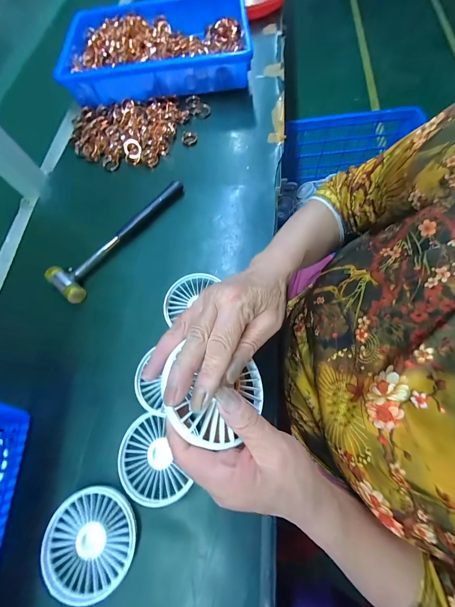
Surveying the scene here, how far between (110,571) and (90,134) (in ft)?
2.028

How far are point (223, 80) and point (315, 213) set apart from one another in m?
0.369

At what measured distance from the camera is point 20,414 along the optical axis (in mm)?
304

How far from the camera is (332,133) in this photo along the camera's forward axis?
3.156ft

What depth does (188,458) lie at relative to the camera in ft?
0.561

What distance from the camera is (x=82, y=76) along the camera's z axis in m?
0.451

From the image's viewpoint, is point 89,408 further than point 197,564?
Yes

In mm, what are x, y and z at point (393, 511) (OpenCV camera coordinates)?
(126, 156, 188)

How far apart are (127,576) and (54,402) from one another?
195 mm

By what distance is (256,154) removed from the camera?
43.5 cm

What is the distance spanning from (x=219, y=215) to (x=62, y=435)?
353 mm

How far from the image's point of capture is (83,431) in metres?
0.307

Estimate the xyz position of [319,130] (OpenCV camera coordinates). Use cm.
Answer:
(36.0, -67.5, 94.2)

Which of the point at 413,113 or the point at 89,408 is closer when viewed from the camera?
the point at 89,408

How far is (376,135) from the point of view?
0.987m

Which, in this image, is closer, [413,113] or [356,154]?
[413,113]

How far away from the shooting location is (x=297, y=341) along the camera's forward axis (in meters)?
0.345

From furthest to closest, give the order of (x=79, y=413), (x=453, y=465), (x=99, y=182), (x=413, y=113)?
(x=413, y=113) → (x=99, y=182) → (x=79, y=413) → (x=453, y=465)

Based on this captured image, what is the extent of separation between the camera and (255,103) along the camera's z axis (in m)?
0.488

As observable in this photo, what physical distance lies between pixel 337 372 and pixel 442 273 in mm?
121

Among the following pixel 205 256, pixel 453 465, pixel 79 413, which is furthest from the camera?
pixel 205 256

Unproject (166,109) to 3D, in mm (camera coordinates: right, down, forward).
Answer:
(-115, -370, 472)

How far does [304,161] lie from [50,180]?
39.10 inches
